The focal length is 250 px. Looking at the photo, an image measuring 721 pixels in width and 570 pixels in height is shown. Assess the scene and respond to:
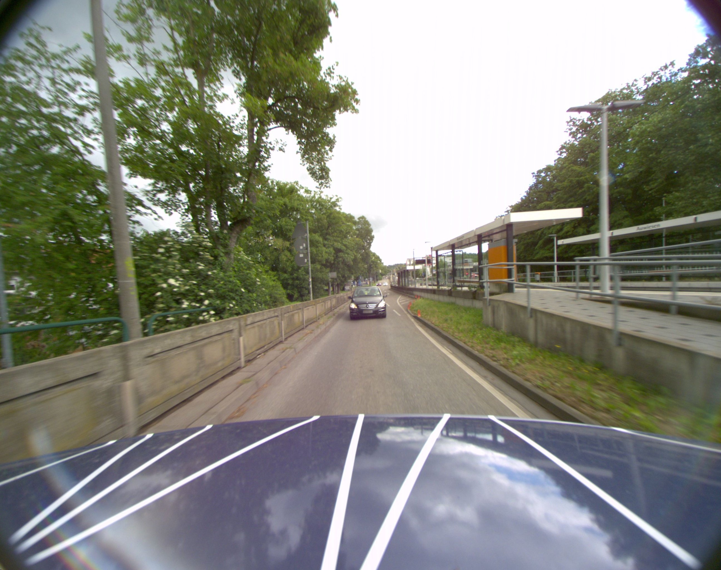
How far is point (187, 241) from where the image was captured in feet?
29.8

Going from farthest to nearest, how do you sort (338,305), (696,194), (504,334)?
(696,194) → (338,305) → (504,334)

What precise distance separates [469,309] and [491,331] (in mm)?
5757

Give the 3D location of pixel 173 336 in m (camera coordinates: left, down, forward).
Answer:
(5.23, 1.35, 7.03)

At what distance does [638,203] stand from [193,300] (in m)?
44.5

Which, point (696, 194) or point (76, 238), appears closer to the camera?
point (76, 238)

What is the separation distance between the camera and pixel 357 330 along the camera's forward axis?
31.6ft

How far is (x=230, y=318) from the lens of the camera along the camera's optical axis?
27.8 ft

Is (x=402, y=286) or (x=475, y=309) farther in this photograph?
(x=402, y=286)

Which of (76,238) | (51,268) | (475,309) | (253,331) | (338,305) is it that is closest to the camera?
(253,331)

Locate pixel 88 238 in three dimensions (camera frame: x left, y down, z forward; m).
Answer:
(7.38, -1.31, 6.82)

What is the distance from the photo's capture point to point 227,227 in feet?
31.0

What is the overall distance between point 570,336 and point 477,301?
24.1 ft

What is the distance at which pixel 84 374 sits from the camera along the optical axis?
83.0 inches

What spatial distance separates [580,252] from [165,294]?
4026 centimetres

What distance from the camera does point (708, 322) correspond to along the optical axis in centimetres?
355

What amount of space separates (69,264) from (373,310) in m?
10.6

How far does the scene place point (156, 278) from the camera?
7.95 metres

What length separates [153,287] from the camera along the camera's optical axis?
284 inches

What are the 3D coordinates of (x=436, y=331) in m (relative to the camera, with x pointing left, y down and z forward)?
(-2.45, 1.43, 8.27)

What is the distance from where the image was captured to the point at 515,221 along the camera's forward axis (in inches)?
327

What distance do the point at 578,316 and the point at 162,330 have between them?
10.8 m

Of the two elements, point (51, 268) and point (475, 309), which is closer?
point (51, 268)
